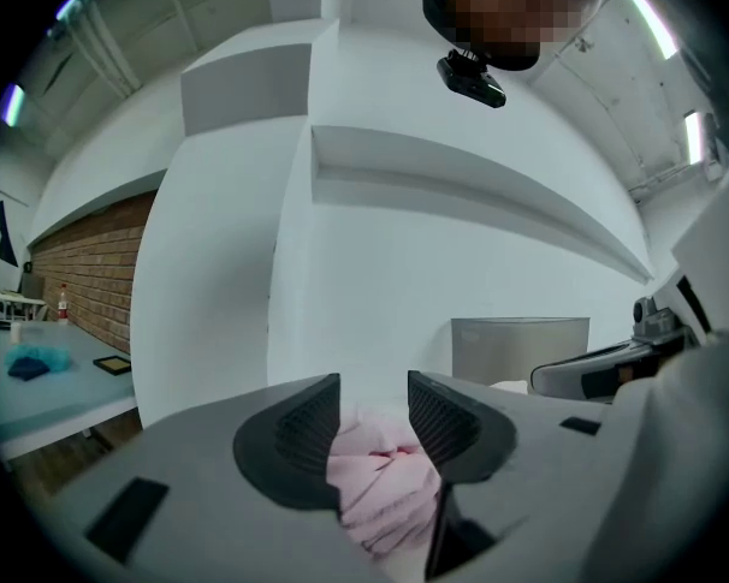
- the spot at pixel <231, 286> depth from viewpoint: 27.6 centimeters.
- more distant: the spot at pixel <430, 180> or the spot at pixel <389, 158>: The spot at pixel <430, 180>.
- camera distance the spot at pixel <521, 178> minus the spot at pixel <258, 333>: 16.8 centimeters.
